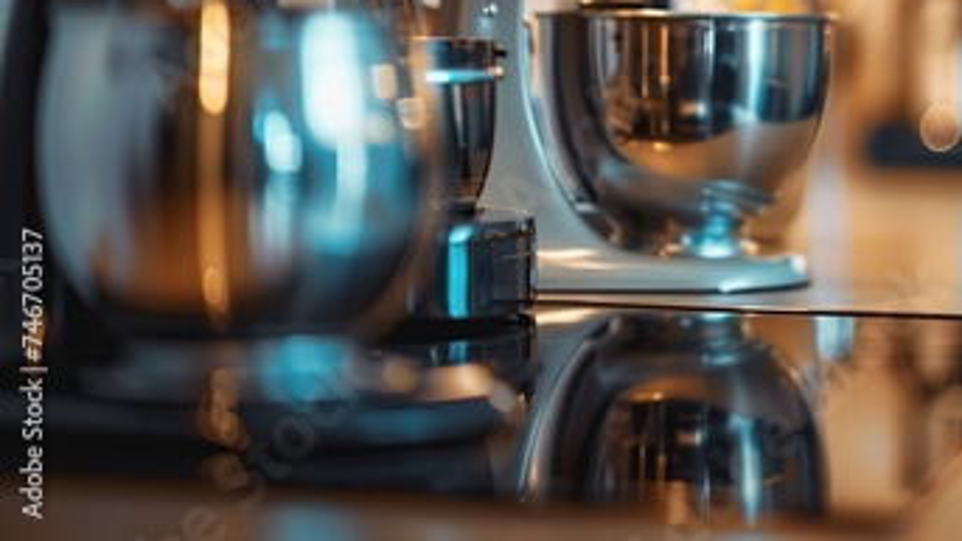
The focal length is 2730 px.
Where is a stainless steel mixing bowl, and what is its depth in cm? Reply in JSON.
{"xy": [236, 166], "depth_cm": 130.7}
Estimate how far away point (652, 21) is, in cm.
181.0
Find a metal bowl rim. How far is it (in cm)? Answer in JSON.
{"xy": [699, 15], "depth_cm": 180.1}
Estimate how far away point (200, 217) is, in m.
1.304
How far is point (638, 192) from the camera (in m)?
1.843
